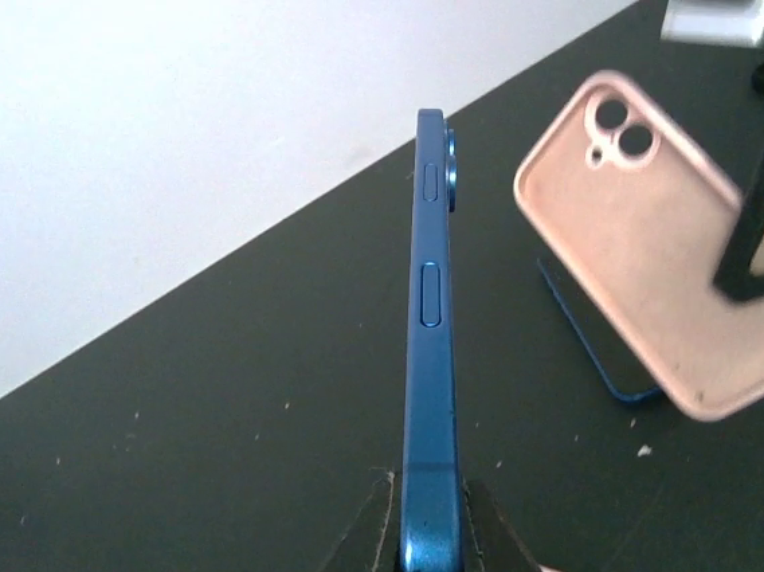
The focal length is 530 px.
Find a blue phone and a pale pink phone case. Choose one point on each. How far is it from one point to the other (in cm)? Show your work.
Blue phone: at (431, 557), depth: about 6.6 cm
Pale pink phone case: at (641, 227), depth: about 24.4 cm
Offset across the image: about 12.4 cm
Depth offset = 24.4 - 6.6 = 17.8 cm
Distance = sqrt(offset across the image^2 + depth offset^2) = sqrt(12.4^2 + 17.8^2) = 21.7 cm
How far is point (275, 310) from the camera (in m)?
0.50
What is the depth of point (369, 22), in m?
0.54
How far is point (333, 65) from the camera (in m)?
0.55
